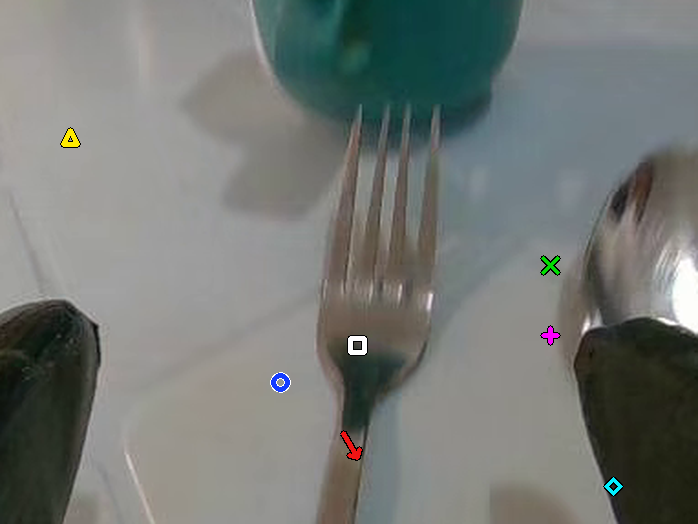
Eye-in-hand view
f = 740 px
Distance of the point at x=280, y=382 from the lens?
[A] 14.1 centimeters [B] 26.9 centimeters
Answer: [A] 14.1 centimeters
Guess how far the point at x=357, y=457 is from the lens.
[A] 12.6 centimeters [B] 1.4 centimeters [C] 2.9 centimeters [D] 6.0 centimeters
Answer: [A] 12.6 centimeters
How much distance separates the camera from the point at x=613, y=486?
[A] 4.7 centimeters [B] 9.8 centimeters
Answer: [B] 9.8 centimeters
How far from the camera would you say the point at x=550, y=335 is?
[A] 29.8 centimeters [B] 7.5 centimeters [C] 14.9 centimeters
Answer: [C] 14.9 centimeters
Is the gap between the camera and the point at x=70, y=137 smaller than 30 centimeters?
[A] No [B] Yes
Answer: [B] Yes
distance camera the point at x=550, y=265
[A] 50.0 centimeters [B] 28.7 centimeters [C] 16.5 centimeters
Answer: [C] 16.5 centimeters
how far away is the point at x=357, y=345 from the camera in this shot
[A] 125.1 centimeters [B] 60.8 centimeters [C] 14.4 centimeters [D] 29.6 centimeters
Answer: [C] 14.4 centimeters
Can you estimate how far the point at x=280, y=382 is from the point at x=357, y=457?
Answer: 2.3 centimeters.
